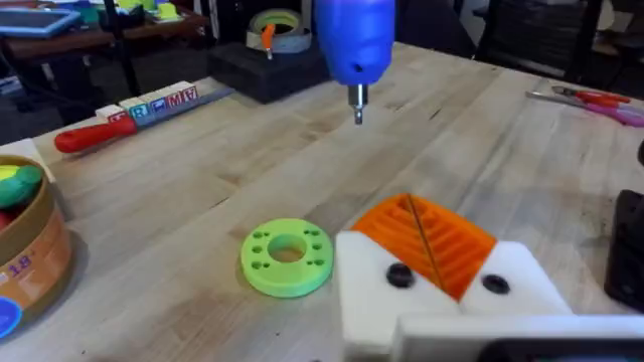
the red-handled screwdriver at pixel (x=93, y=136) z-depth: 49.8cm
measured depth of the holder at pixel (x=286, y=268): 33.4cm
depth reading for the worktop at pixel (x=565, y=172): 51.4cm
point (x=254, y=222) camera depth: 40.8cm
